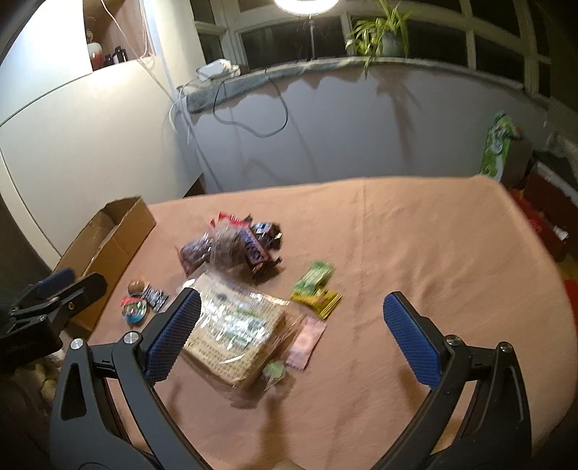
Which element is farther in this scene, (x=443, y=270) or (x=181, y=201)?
(x=181, y=201)

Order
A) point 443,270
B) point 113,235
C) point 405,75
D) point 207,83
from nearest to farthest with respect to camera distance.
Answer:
point 443,270
point 113,235
point 405,75
point 207,83

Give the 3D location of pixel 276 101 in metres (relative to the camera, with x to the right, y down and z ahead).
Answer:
(-0.039, -0.401, 0.624)

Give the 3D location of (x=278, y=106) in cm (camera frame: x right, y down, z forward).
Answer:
(-3.4, -38.8, 63.7)

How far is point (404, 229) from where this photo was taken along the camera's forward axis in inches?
9.70

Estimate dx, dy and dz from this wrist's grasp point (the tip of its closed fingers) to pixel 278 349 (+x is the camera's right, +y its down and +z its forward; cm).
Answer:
(-1.0, 6.7, 4.1)

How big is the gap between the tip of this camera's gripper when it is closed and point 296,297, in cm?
8.7

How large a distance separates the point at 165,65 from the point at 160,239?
659 millimetres

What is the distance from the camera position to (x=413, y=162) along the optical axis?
0.687 metres

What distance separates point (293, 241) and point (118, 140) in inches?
21.30

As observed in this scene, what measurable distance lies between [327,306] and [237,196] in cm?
25.7

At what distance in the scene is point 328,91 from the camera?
0.581 metres

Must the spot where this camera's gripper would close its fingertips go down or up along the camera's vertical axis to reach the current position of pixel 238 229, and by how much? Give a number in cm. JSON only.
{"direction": "up", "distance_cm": 3.6}

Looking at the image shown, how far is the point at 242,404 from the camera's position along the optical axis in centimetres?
14.0

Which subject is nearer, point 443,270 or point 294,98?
point 443,270

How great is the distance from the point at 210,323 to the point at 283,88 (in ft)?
2.184

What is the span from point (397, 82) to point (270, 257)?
65.3cm

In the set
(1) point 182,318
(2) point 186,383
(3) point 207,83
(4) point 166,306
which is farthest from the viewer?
(3) point 207,83

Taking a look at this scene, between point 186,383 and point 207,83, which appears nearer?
point 186,383

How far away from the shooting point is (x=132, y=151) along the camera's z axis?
485mm

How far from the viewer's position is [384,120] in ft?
2.005

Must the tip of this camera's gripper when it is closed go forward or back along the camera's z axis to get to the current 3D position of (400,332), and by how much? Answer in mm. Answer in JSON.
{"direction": "back", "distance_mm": 43}

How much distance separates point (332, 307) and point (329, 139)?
624 millimetres

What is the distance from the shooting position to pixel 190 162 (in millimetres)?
758

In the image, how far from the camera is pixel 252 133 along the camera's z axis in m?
0.712

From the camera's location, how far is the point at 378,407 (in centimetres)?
11.8

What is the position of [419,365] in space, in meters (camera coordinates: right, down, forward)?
(0.051, 0.054, 0.064)
